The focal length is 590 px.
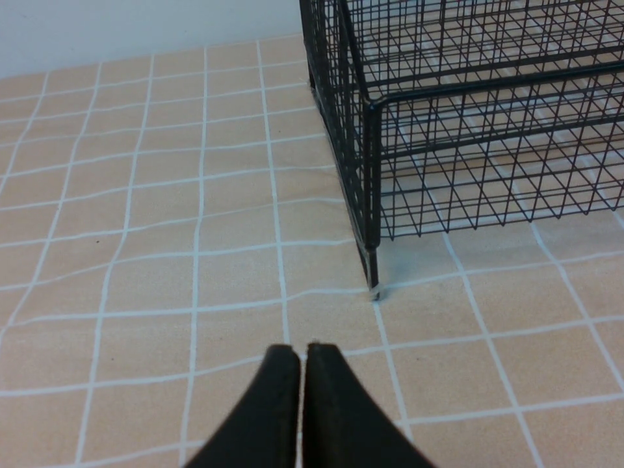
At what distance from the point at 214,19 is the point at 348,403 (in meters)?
0.56

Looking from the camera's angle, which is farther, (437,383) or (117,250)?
(117,250)

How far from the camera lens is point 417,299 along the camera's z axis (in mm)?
321

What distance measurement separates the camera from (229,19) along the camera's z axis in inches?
23.22

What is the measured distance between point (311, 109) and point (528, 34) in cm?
22.0

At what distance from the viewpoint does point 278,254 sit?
35.7 cm

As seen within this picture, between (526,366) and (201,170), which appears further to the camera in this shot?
(201,170)

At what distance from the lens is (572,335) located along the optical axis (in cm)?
29.8

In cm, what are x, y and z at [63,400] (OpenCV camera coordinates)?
(-12.3, 8.3, 28.7)

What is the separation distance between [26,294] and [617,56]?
1.620 ft

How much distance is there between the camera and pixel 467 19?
0.57 metres

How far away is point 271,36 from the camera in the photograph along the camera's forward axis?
611mm

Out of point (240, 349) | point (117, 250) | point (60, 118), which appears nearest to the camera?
point (240, 349)

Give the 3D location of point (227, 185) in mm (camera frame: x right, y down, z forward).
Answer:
(-61, -35, 417)

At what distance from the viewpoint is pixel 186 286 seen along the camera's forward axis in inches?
13.45

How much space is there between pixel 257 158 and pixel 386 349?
199mm

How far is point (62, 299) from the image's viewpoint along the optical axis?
34.1 cm

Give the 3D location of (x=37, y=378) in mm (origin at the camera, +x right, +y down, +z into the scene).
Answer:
(-141, 75, 298)

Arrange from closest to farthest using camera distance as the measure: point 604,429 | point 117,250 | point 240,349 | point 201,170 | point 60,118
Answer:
point 604,429 → point 240,349 → point 117,250 → point 201,170 → point 60,118

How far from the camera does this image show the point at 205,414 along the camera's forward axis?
276mm

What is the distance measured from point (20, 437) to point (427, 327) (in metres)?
0.20

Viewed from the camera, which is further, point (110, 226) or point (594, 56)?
point (594, 56)

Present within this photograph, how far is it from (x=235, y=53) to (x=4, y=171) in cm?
24.7
